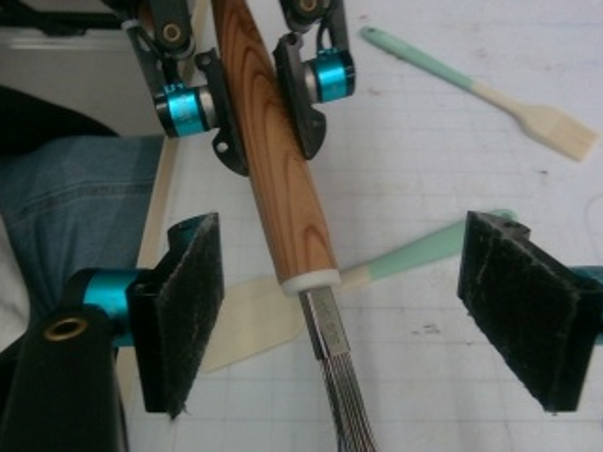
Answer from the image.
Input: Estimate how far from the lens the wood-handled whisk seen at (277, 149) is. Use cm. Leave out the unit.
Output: 13.1
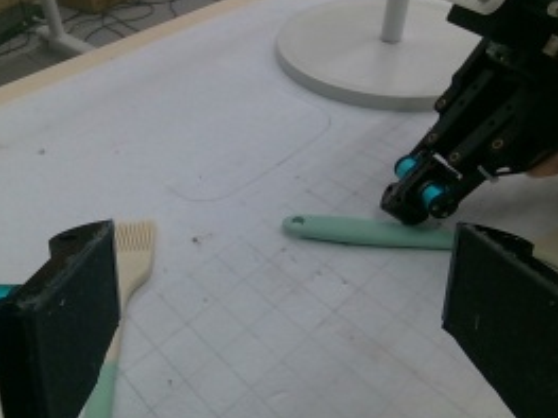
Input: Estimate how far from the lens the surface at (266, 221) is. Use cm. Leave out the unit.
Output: 28.3
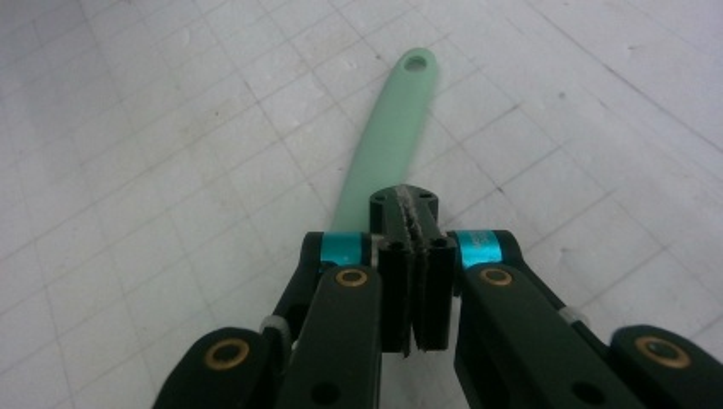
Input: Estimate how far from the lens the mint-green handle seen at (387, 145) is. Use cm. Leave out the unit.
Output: 11.1
